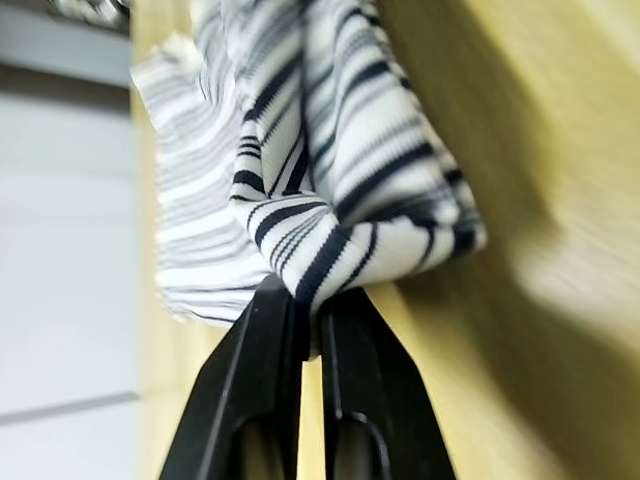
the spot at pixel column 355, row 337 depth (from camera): 6.2 centimetres
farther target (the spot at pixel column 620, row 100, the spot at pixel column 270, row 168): The spot at pixel column 270, row 168
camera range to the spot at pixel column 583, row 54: 7.3 centimetres
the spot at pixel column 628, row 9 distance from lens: 6.7 centimetres
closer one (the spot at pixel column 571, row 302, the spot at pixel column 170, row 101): The spot at pixel column 571, row 302
